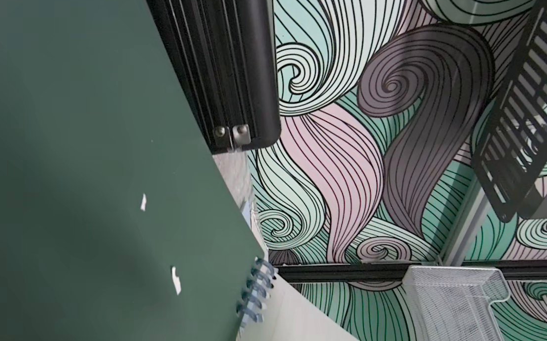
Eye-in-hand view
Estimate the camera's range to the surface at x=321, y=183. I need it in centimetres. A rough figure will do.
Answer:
67
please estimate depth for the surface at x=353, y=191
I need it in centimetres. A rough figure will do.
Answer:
69
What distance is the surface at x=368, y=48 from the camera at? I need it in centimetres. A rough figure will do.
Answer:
51
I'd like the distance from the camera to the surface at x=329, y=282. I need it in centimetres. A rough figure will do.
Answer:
83
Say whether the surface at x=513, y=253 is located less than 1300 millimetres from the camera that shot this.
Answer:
yes
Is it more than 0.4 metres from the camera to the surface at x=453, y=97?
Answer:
yes
